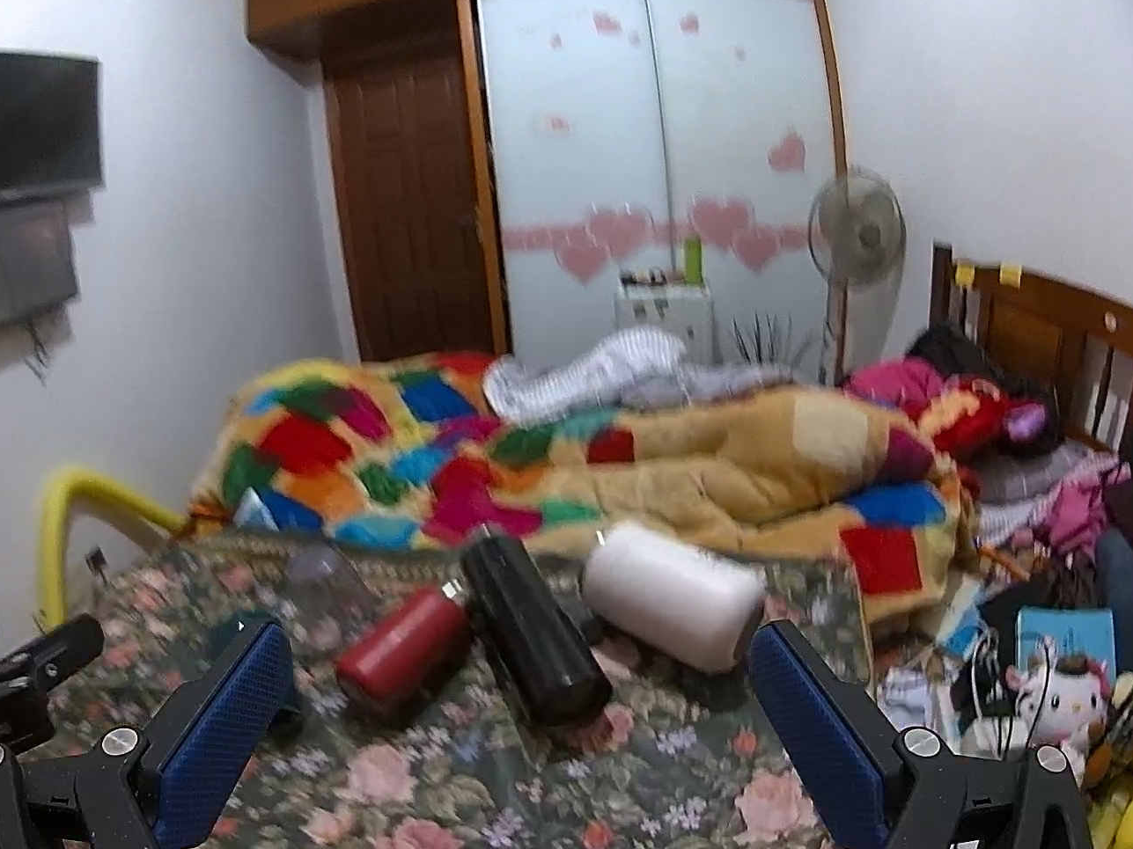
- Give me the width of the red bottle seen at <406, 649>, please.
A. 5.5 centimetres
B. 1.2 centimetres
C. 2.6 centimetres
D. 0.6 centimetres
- A
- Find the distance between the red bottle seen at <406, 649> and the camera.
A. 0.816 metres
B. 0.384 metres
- B
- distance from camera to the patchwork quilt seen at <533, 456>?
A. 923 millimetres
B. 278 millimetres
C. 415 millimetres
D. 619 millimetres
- A
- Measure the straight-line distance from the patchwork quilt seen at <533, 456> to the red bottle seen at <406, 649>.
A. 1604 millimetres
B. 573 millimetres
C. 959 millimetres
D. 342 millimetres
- B
